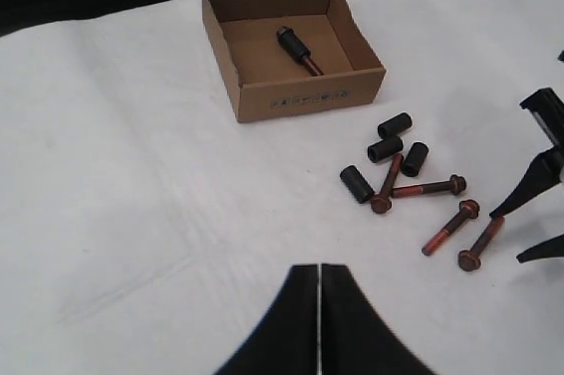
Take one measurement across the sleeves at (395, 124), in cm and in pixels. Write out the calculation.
Real size ~ 3.6 cm
Opposite edges: (379, 133), (411, 117)
Size in pixels = sqrt((411 - 379)**2 + (133 - 117)**2) = 36 px
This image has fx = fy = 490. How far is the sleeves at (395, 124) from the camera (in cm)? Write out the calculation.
Distance = focal length * real size / size in pixels = 490 * 3.6 / 36 = 49.0 cm
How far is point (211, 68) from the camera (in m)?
0.51
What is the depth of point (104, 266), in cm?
37.8
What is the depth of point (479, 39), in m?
0.61
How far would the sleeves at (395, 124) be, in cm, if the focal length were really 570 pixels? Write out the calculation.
Distance = focal length * real size / size in pixels = 570 * 3.6 / 36 = 57.0 cm
